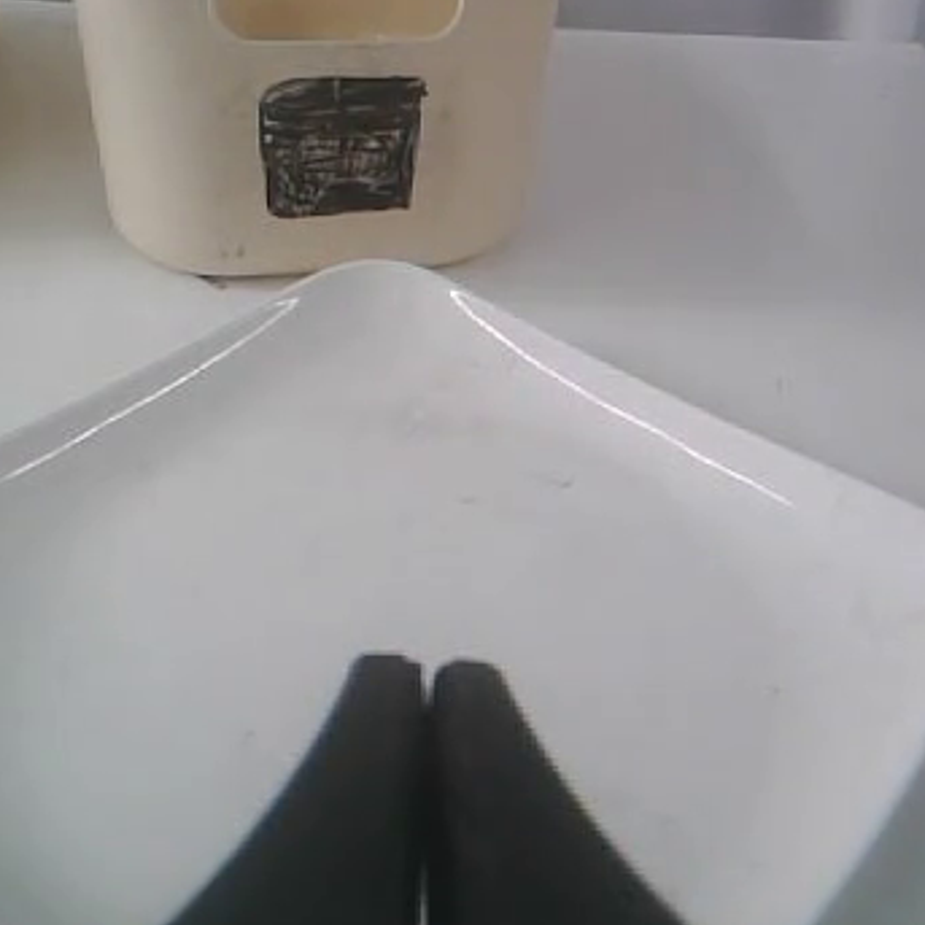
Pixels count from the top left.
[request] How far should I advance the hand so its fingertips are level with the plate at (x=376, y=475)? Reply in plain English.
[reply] Moving straight along its axis, the tool tip reaches the level of the plate at (x=376, y=475) after 273 mm.
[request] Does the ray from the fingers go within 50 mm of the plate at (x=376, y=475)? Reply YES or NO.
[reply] NO
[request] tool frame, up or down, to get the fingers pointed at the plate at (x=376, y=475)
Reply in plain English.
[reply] In the end effector's frame, pointing straight at the plate at (x=376, y=475) requires the gripper to move down.
